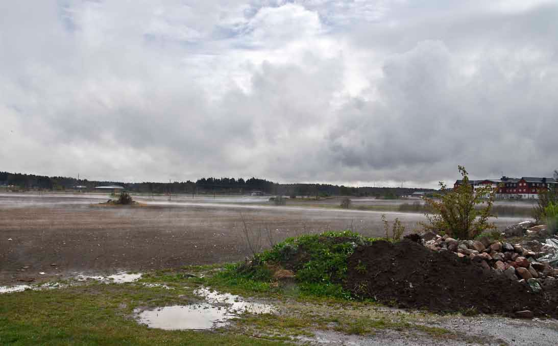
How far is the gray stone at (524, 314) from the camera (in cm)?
880.5
